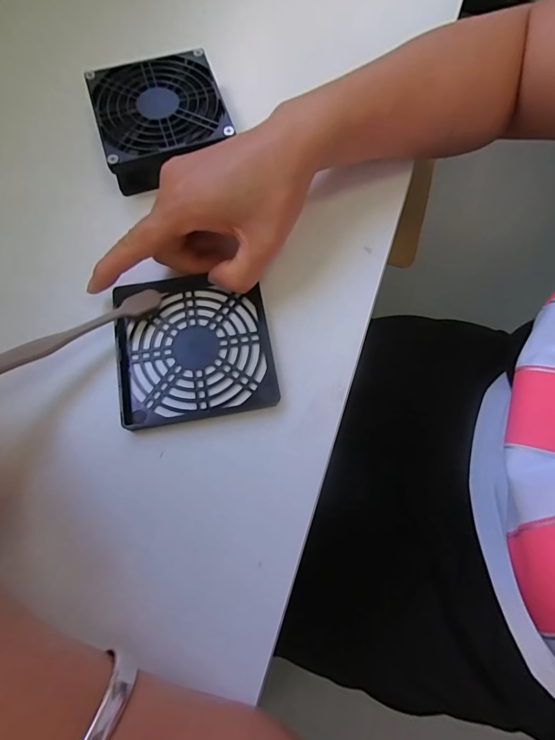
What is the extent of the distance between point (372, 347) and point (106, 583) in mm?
404

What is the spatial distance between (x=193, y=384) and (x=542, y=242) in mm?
817

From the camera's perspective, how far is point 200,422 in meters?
0.250

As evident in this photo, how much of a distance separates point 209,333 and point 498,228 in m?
0.758

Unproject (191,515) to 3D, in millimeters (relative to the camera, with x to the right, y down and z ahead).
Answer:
(-50, 85, 234)

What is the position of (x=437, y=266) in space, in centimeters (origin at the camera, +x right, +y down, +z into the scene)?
(34.7, -22.6, 87.0)

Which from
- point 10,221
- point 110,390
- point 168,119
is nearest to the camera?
point 110,390

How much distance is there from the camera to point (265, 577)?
0.736 feet

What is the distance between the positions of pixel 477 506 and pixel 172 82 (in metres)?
0.424

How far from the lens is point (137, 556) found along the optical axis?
21.7 cm

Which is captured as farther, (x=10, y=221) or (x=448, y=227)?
(x=448, y=227)

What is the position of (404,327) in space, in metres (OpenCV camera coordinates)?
(0.165, -0.055, 0.520)

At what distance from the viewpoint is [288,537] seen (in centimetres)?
23.5

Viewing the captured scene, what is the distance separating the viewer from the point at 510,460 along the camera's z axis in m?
0.243

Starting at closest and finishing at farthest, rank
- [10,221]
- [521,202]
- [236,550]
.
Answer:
[236,550], [10,221], [521,202]

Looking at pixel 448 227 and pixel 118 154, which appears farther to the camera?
pixel 448 227

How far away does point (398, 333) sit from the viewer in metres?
0.518

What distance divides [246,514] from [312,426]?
0.066 m

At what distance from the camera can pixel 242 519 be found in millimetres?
237

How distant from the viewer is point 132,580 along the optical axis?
209 mm

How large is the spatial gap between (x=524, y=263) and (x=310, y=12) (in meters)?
0.613

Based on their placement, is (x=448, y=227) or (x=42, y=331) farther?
(x=448, y=227)

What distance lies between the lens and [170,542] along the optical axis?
0.735ft
